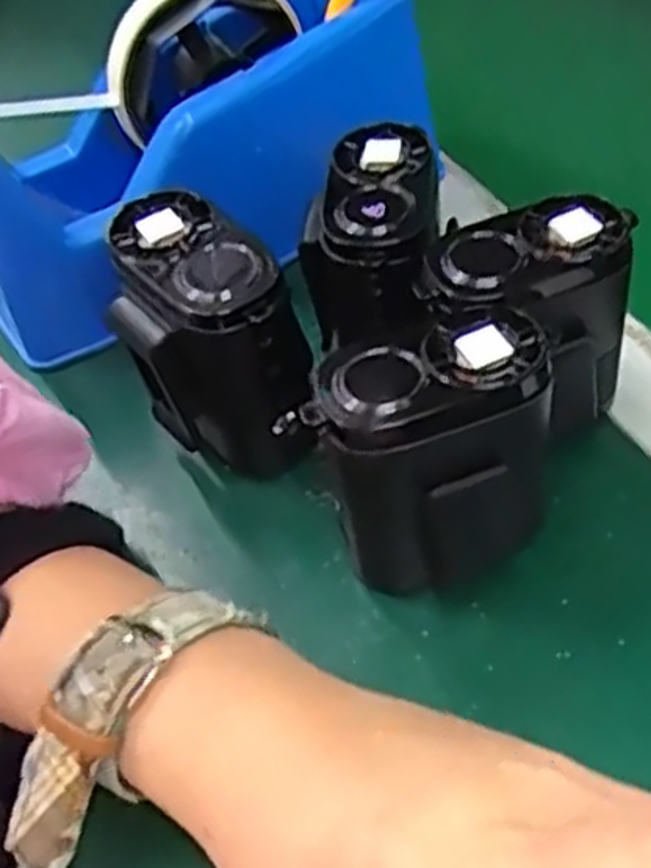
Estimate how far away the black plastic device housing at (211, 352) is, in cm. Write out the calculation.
Opposite edges: (147, 196), (280, 474)
True size ≈ 10.5 cm
Apparent size = √((280 - 147)² + (474 - 196)²) = 308 px
Focal length ≈ 970 px
Distance = focal length × true size / apparent size = 970 × 10.5 / 308 = 33.1 cm
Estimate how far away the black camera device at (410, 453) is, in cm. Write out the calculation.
Opposite edges: (449, 318), (449, 588)
True size ≈ 8.3 cm
Apparent size = 588 - 318 = 270 px
Distance = focal length × true size / apparent size = 970 × 8.3 / 270 = 29.8 cm
